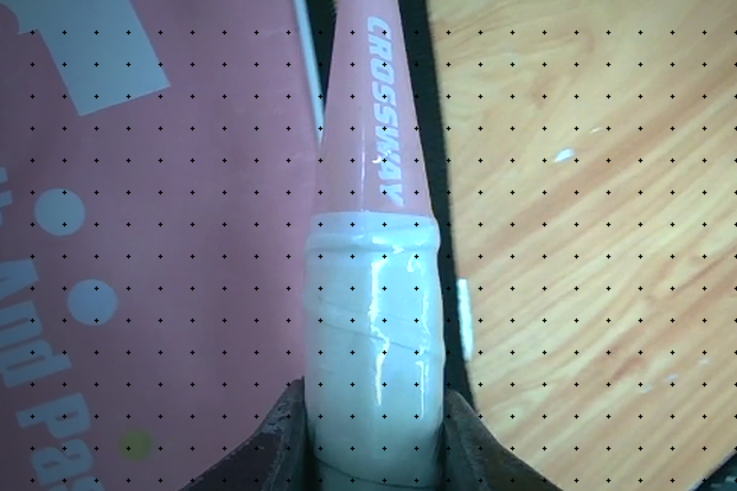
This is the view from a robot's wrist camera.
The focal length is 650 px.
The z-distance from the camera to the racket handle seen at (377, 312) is 12cm.
